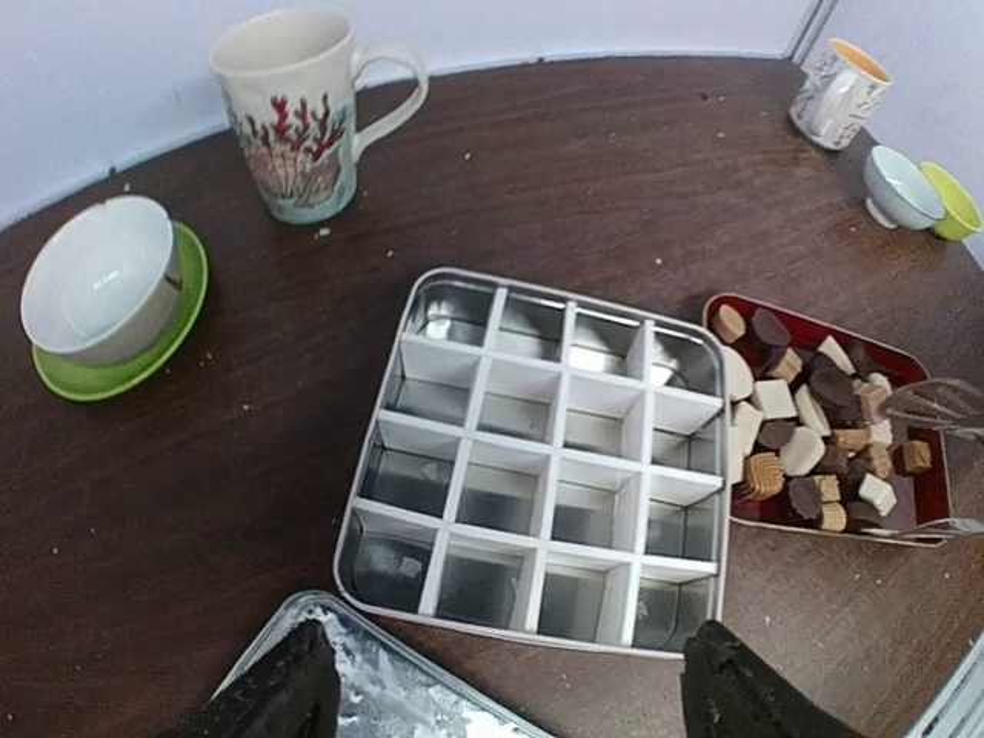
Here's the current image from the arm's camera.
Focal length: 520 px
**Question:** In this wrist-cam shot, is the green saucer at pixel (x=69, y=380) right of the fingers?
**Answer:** Nope

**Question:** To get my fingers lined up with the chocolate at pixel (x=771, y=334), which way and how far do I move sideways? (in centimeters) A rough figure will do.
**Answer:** 19 cm right

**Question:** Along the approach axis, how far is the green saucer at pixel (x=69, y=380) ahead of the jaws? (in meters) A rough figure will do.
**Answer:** 0.17 m

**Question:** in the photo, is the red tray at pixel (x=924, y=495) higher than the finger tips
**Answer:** Yep

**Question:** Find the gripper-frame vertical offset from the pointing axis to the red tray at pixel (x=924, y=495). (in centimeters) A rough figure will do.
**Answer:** 13 cm down

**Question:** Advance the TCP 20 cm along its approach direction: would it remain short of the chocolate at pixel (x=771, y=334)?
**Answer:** Yep

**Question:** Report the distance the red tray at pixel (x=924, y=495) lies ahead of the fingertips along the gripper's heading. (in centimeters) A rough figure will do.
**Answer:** 19 cm

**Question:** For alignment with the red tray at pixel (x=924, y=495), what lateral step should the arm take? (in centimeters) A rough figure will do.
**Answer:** 34 cm right

